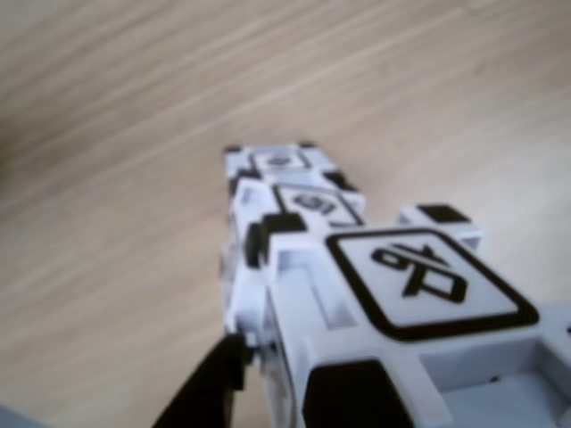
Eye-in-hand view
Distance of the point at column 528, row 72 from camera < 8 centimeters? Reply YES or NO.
NO
